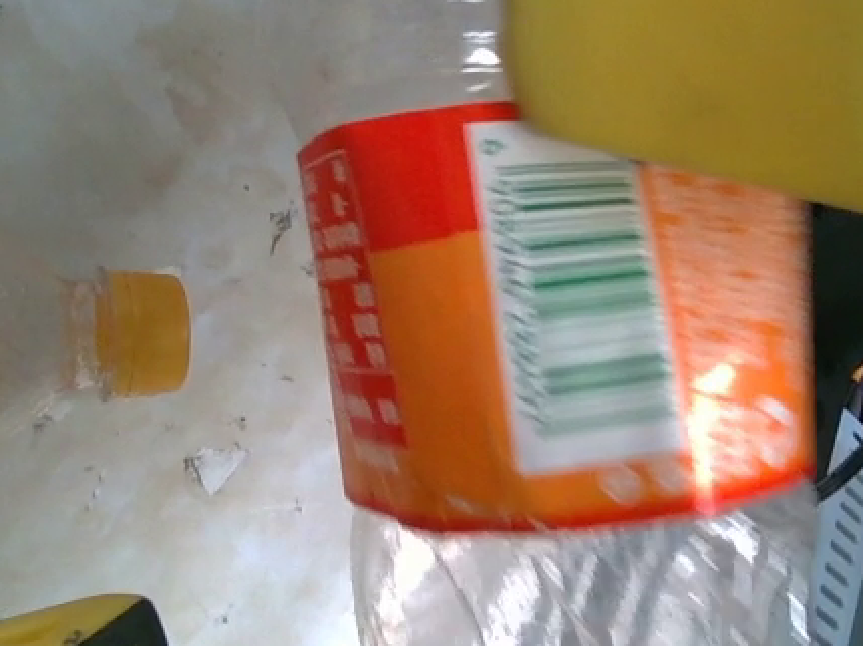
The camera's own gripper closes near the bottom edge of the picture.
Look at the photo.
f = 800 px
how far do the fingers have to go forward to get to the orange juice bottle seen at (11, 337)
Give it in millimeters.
107
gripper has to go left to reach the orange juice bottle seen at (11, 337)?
Yes
